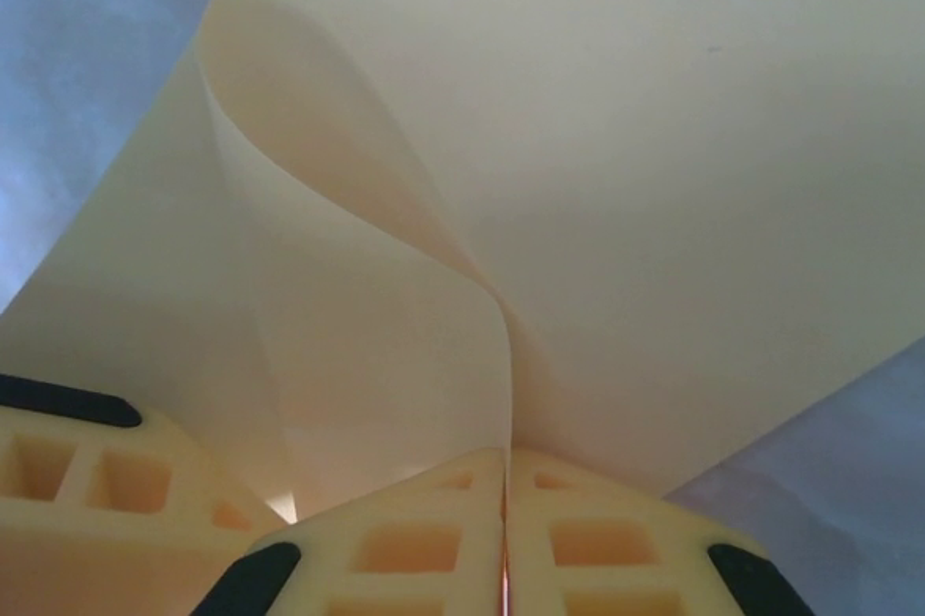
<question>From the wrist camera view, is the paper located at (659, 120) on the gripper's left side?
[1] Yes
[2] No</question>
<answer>[2]</answer>
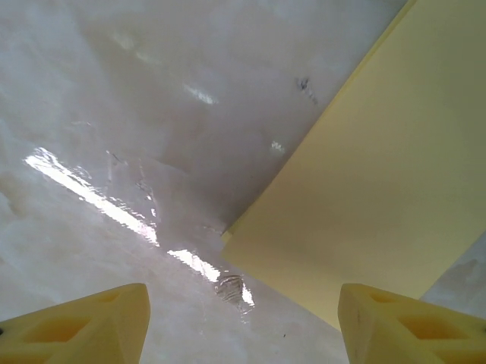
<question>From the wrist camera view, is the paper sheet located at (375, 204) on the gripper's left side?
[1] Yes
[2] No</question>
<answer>[2]</answer>
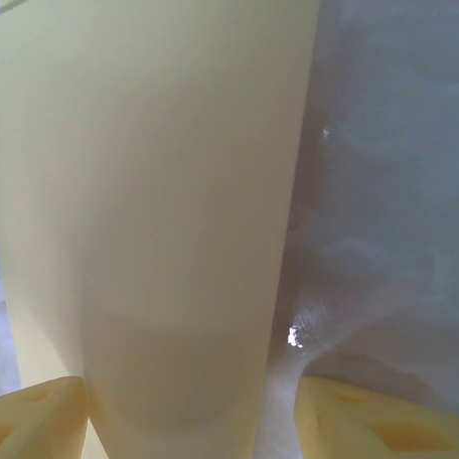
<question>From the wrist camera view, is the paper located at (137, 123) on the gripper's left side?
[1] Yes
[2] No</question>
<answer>[1]</answer>
